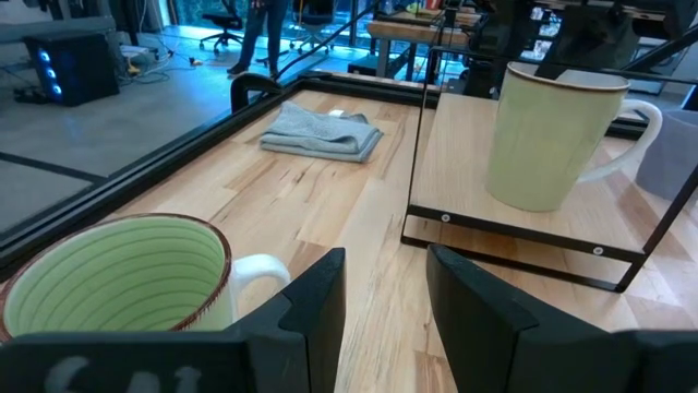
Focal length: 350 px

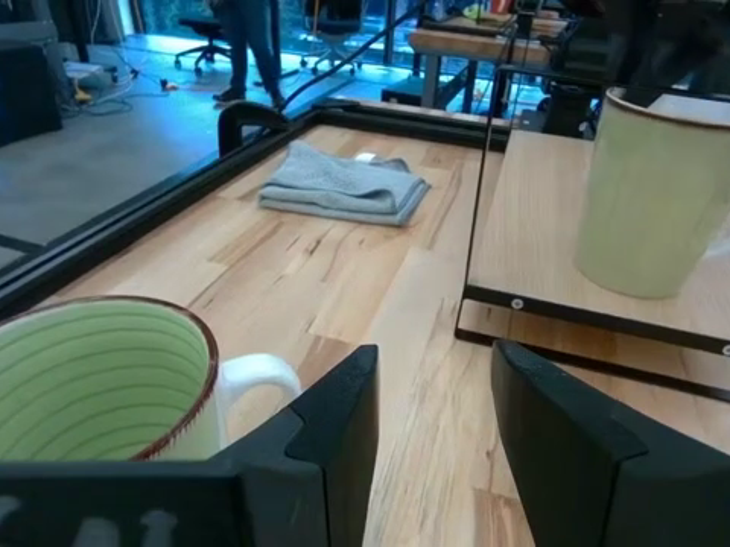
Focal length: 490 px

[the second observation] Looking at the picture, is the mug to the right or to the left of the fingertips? Left
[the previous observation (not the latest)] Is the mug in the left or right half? Left
